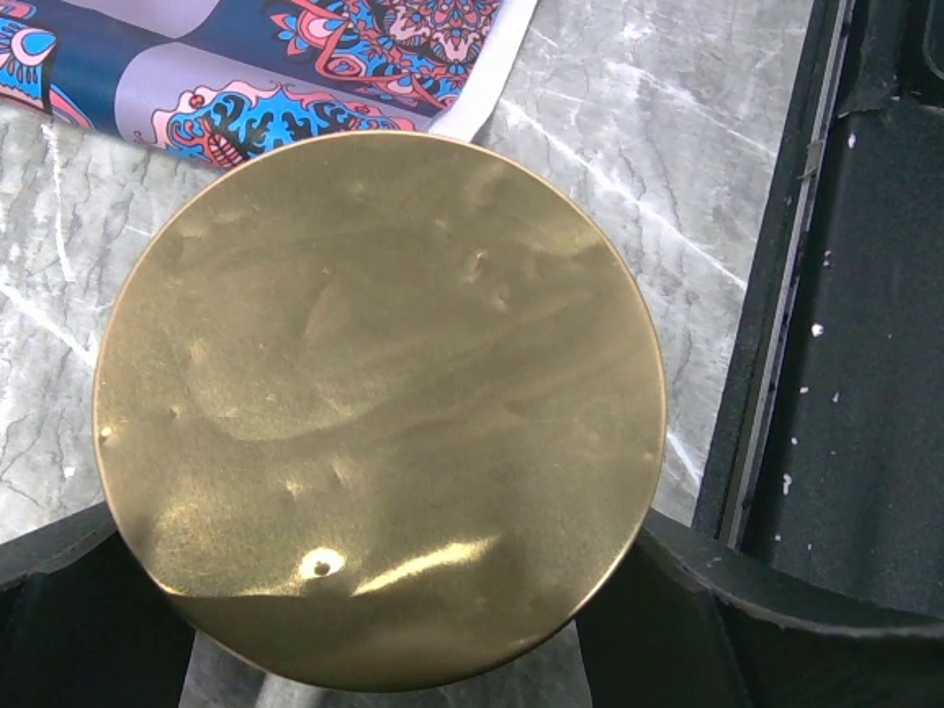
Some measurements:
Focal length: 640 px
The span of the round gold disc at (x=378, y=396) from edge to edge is 8 cm.
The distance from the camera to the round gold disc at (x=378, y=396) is 9 cm.
